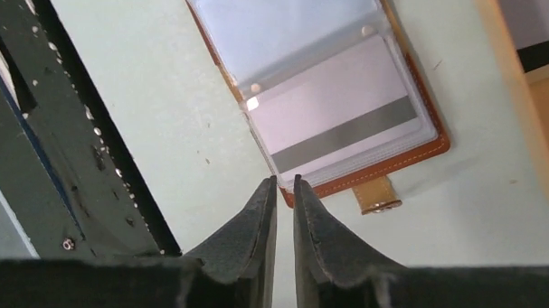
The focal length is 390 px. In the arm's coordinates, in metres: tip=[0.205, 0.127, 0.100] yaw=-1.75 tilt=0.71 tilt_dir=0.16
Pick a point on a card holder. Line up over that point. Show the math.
Card holder: at (297, 21)
Going straight down, the gripper lands at: (323, 141)
Offset right in the picture ≈ -0.016 m
Offset up in the picture ≈ 0.066 m
Picture right, in the arm's axes = (cos(yaw), sin(yaw)) = (cos(-1.75), sin(-1.75)) = (-0.178, -0.984)
Picture up, in the arm's axes = (-sin(yaw), cos(yaw)) = (0.984, -0.178)
Move = offset right · picture right + offset up · picture up = -0.016 · (-0.178, -0.984) + 0.066 · (0.984, -0.178) = (0.068, 0.004) m
Goal = tip + move = (0.205, 0.127) + (0.068, 0.004) = (0.273, 0.131) m
Distance to move = √(0.068² + 0.004²) = 0.068 m
Lined up to begin with (within 0.02 m)? 0.068 ≥ 0.02, so no
